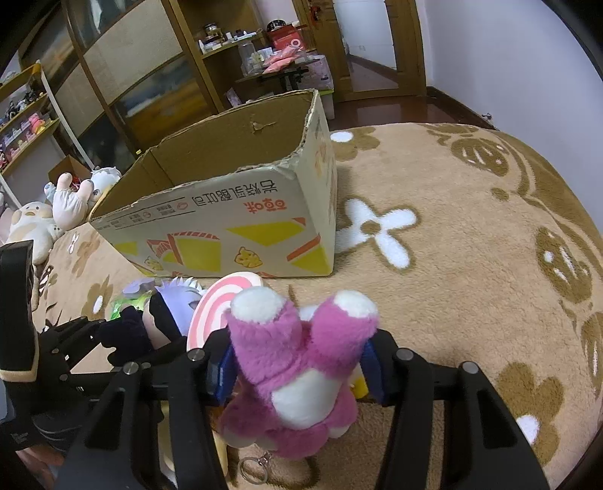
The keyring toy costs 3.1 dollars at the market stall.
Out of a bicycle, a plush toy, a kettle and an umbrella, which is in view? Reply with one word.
Plush
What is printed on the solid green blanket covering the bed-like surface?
The blanket is tan, with flower patterns.
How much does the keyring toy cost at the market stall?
The keyring toy costs 3.1 dollars.
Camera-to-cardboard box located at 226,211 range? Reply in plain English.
The estimated depth of the cardboard box located at 226,211 from the camera is 14.0 centimetres.
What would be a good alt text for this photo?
A black robotic gripper holds a fluffy toy above a patterned blanket, with an open carton behind it.
